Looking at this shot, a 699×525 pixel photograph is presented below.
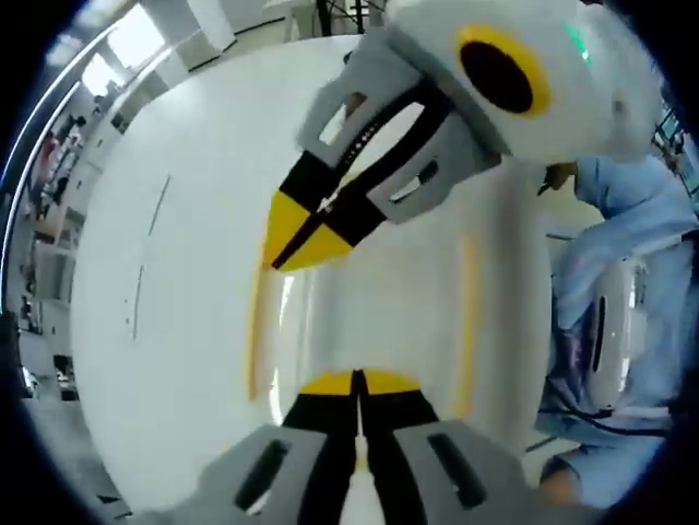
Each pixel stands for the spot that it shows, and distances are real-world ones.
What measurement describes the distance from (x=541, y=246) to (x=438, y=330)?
0.519 feet

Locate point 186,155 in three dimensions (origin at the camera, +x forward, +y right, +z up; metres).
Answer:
(0.293, -0.299, 0.186)

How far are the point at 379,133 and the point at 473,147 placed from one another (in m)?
0.201

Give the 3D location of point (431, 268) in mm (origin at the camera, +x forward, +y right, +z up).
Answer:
(207, 72, -7)

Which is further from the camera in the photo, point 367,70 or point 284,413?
point 284,413

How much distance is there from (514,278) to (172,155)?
0.574 meters

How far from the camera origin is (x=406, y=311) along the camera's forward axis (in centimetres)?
20.0

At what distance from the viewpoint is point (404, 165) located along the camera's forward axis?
0.304ft

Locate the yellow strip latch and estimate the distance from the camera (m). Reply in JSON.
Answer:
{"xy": [253, 329], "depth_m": 0.210}

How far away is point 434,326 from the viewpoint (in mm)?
194

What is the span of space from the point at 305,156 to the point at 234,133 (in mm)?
300

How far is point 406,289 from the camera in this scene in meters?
0.205

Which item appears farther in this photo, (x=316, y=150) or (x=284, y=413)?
(x=284, y=413)

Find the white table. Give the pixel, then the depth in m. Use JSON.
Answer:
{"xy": [163, 218], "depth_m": 0.264}

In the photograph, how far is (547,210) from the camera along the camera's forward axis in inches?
8.93

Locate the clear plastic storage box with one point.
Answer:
(362, 295)

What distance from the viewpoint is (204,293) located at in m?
0.225

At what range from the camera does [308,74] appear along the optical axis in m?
0.310

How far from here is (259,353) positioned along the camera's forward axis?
0.203 meters

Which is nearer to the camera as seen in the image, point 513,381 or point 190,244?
point 513,381
